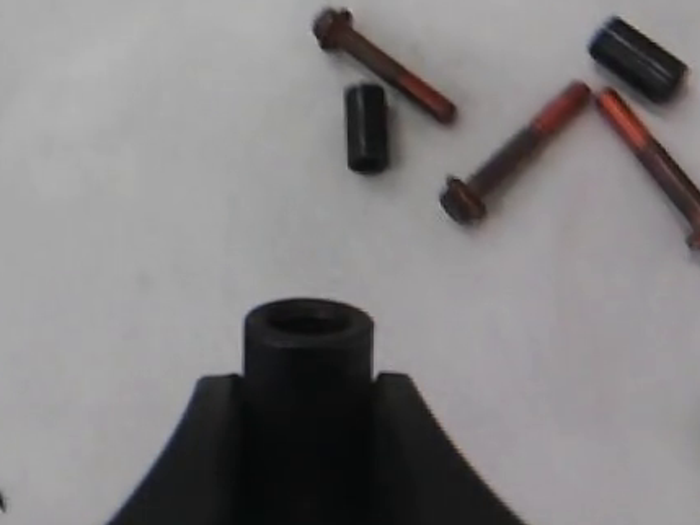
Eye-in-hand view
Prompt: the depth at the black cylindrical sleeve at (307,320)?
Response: Around 4.5 in

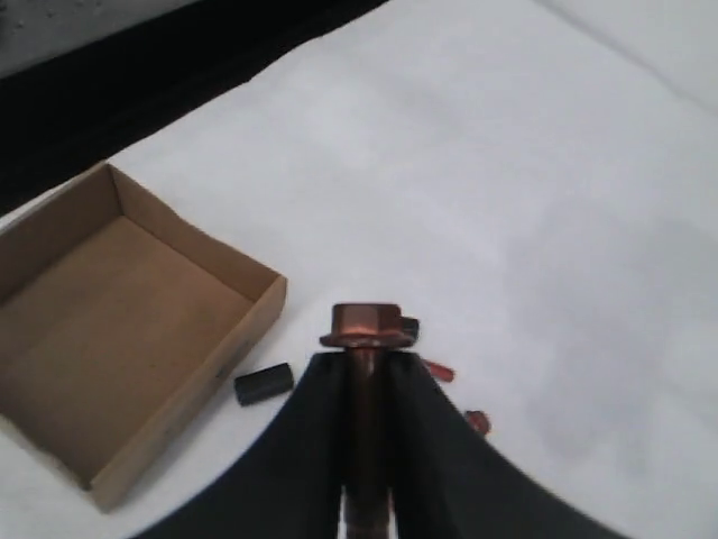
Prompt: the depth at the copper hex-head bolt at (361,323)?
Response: Around 4.2 in

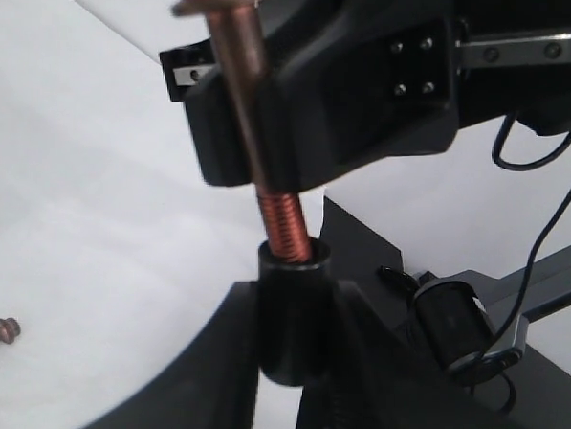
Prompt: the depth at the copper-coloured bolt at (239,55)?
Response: Around 3.4 in

